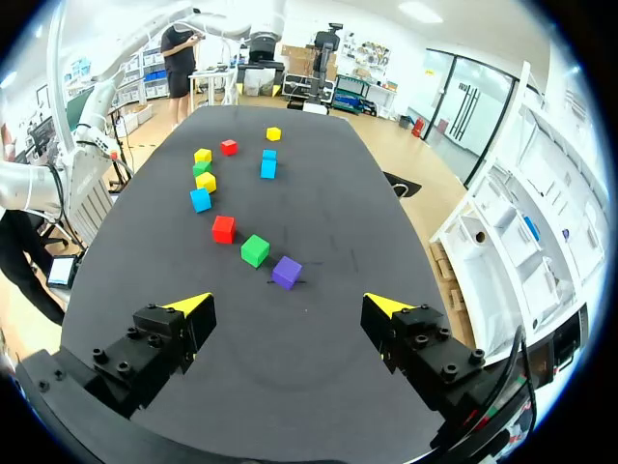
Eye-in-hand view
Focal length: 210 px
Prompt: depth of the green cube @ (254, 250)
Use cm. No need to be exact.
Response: It's about 28 centimetres away.

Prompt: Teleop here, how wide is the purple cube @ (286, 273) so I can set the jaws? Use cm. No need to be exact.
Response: I'd put it at 3 centimetres.

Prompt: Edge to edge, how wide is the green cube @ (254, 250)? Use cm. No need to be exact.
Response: Approximately 4 centimetres.

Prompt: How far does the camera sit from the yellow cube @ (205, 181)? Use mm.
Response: 362 millimetres, roughly.

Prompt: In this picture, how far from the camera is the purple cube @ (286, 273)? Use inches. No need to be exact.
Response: About 10 inches.

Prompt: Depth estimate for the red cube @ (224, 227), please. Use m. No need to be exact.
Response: Looks like 0.30 metres.

